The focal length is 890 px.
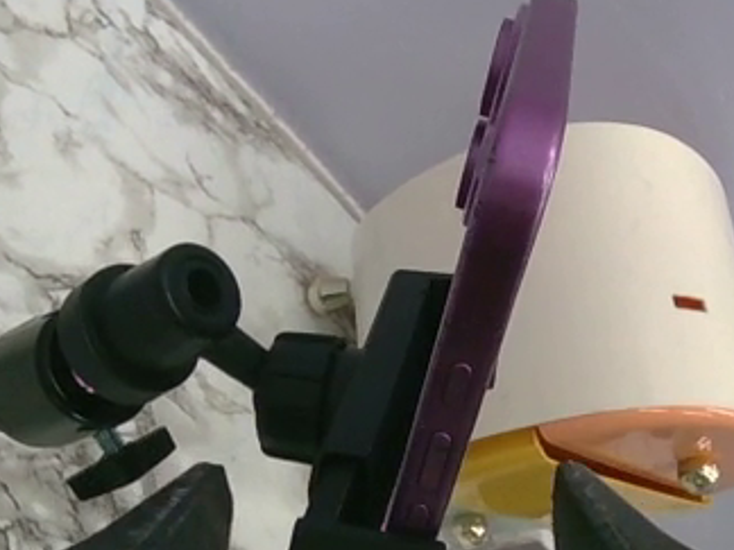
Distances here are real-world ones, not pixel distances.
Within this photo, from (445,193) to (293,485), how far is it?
193mm

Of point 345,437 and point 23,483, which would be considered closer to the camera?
point 345,437

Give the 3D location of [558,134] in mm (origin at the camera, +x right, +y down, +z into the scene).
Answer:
(21, -16, 100)

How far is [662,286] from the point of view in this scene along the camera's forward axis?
17.10 inches

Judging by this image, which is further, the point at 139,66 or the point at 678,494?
the point at 139,66

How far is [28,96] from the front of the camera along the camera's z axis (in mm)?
482

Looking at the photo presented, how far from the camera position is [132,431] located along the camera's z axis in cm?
45.1

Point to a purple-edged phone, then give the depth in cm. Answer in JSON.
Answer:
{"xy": [492, 247], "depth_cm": 10.1}

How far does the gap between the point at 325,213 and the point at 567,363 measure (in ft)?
0.89

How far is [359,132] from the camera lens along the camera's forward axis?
2.091 ft

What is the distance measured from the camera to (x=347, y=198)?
2.198ft

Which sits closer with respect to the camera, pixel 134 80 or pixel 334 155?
pixel 134 80

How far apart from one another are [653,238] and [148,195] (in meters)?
0.28

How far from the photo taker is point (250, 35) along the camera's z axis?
60.6cm

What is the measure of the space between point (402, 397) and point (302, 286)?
447mm

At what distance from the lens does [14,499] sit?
1.294 feet

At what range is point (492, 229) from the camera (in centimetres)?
10.0

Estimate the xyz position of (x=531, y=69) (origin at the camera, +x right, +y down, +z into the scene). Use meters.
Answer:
(0.020, -0.025, 0.109)
